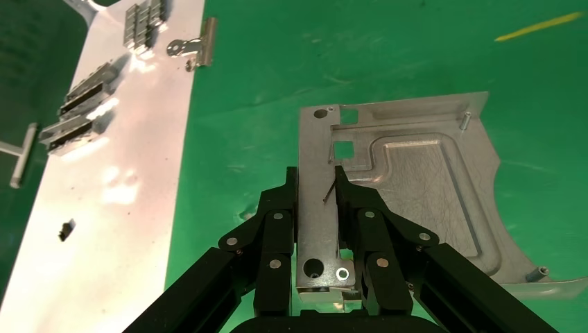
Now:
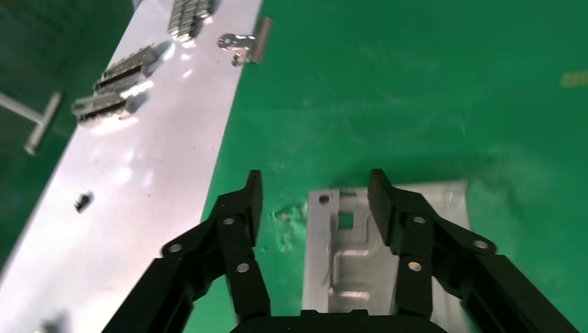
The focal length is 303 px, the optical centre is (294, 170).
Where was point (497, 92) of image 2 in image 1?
[439, 60]
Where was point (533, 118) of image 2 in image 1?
[475, 81]
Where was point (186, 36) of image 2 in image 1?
[142, 47]
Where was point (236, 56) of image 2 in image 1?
[189, 61]
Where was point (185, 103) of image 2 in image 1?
[151, 115]
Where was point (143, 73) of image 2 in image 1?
[105, 91]
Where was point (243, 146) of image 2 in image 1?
[202, 151]
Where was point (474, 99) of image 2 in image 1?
[418, 70]
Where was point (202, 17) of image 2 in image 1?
[156, 25]
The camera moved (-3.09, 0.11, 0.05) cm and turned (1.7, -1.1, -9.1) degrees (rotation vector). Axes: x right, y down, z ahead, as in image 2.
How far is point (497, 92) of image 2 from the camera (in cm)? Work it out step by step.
In image 1: (439, 60)
Lens distortion: small
Corrected for the turn = (439, 60) rotated by (-1.7, 1.1, 9.1) degrees = (460, 94)
Disparity in x = 460 - 497 = -37 px
Pixels from centre = 460 - 294 = 166 px
Depth = (focal length * move right - pixels from centre * move ahead) / disparity = (303 * (-3.09) - 166 * 0.05) / (-37) = (-936.27 - 8.3) / (-37) = -944.57 / (-37) = 25.5 cm
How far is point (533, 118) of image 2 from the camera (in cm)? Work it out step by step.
In image 1: (475, 81)
Lens distortion: small
Corrected for the turn = (475, 81) rotated by (-1.7, 1.1, 9.1) degrees = (493, 120)
Disparity in x = 493 - 533 = -40 px
Pixels from centre = 493 - 294 = 199 px
Depth = (focal length * move right - pixels from centre * move ahead) / disparity = (303 * (-3.09) - 199 * 0.05) / (-40) = (-936.27 - 9.95) / (-40) = -946.22 / (-40) = 23.7 cm
